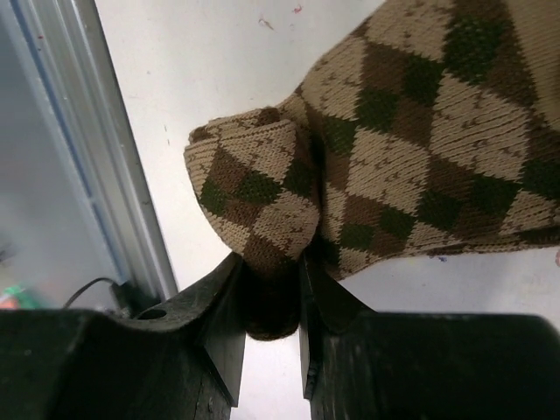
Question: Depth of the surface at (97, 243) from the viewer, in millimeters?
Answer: Around 312 mm.

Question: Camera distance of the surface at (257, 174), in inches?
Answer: Around 4.3 in.

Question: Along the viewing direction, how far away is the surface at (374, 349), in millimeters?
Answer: Around 34 mm.

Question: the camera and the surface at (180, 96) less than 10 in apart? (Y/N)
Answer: Y.

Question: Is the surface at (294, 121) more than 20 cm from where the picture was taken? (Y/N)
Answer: N.

